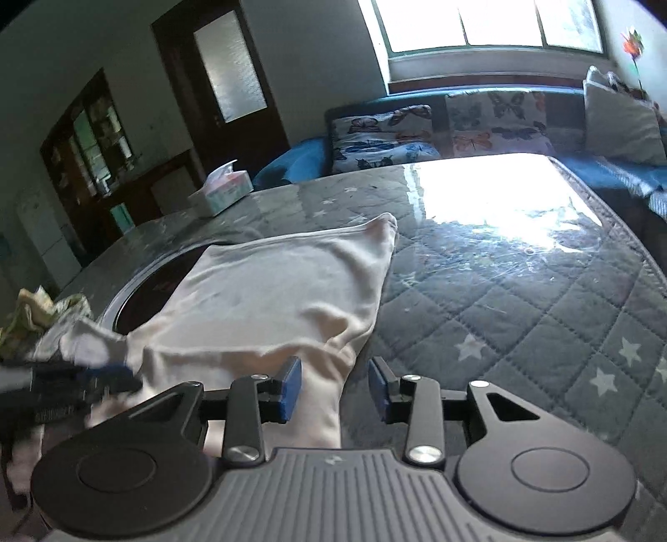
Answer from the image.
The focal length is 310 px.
Which of the table @ 521,313 and the point at 414,147 is at the greater distance from the camera?
Answer: the point at 414,147
Along the viewing direction, how far away is the point at 370,42? (in cm) A rough figure will do.
Answer: about 147cm
From where this photo was taken, how far away is the point at 414,233? (in cm) A rough figure will do.
Answer: about 34cm
